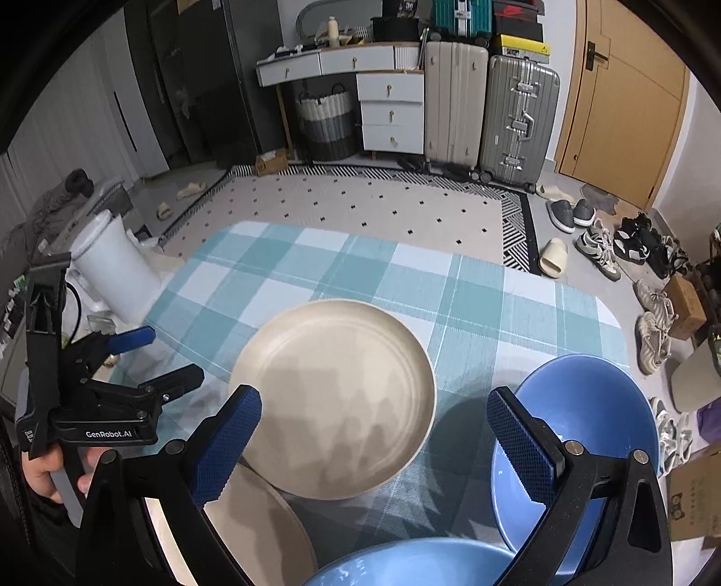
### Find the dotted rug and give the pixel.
(361, 212)

